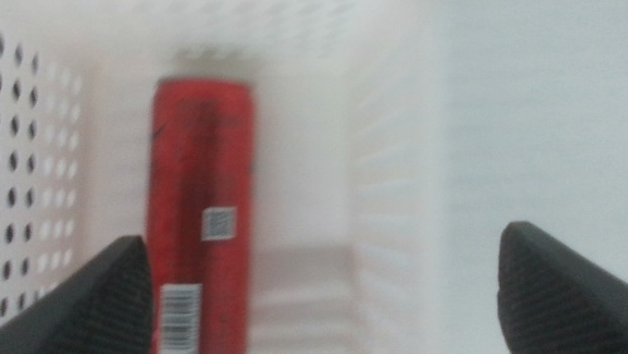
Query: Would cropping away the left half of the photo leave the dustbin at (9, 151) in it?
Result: no
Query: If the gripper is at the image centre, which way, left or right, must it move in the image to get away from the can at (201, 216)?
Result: right
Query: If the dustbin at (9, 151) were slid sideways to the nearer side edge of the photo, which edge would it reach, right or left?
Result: left
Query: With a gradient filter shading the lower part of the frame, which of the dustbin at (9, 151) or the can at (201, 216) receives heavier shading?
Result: the can
